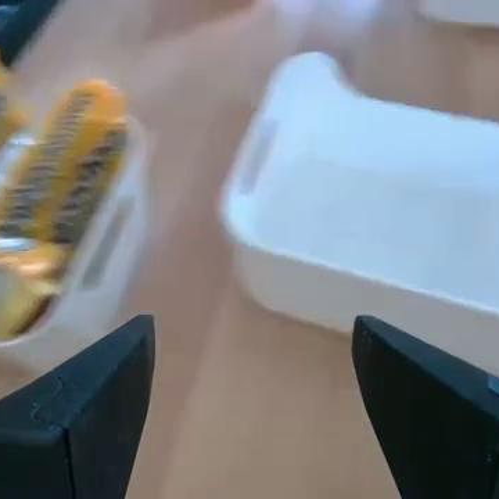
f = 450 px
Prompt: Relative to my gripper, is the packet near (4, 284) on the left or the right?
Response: Left, that's it.

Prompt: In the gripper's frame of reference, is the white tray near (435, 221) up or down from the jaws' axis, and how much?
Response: It's 2.3 centimeters down in the gripper's frame.

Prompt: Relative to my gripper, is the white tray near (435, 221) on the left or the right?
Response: Right, that's it.

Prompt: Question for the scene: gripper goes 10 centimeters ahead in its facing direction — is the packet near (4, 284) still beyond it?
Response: no

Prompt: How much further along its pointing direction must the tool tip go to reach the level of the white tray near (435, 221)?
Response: Estimated 18.3 centimeters.

